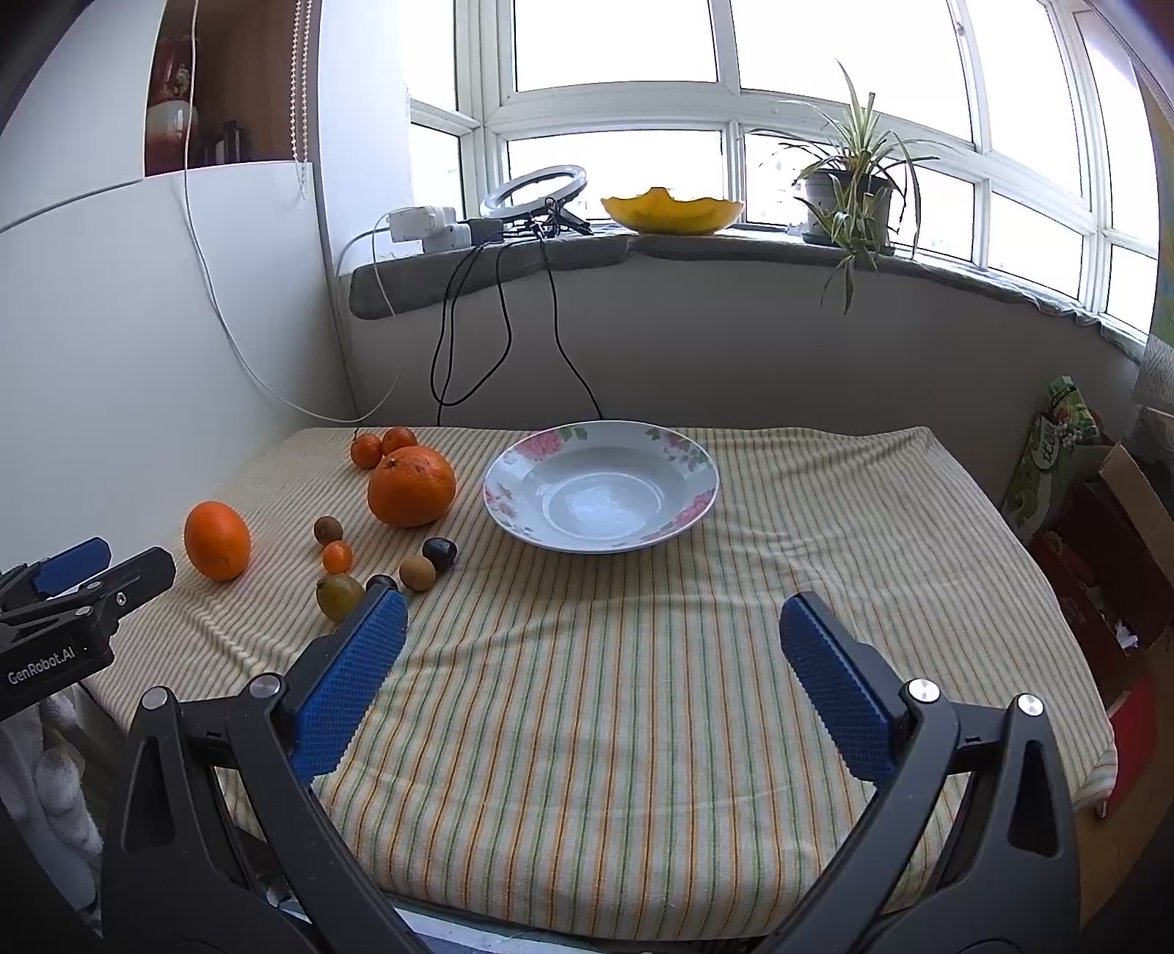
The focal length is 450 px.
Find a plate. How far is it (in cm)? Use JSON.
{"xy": [593, 485], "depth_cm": 38.0}
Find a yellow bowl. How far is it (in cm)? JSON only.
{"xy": [654, 213], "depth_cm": 48.7}
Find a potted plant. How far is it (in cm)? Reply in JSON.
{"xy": [850, 183], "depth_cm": 38.7}
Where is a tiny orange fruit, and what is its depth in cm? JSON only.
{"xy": [336, 555], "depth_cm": 29.7}
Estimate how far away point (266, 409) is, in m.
0.490
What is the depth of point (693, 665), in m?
0.223
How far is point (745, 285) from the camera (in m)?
0.509
